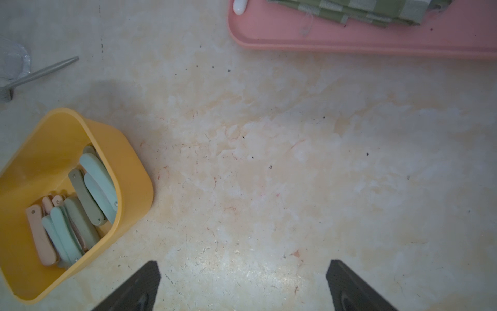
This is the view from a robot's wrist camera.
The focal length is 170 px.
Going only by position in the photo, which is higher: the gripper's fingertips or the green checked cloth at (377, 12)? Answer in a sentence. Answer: In the photo, the green checked cloth at (377, 12) appears higher than the gripper's fingertips.
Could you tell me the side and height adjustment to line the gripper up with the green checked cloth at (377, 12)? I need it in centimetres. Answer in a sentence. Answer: To center the green checked cloth at (377, 12) on the tool axis, the gripper moves 12.8 cm right and 13.6 cm up.
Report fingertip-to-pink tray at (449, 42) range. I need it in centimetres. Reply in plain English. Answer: Straight-line range from the fingertips to the pink tray at (449, 42): 26.2 cm.
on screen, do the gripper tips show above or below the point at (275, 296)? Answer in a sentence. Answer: In the picture, the gripper tips are above the point at (275, 296).
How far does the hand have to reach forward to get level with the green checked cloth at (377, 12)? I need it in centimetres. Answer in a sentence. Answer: Depth-wise, along the approach, the green checked cloth at (377, 12) lies in front of the fingers by 15.4 cm.
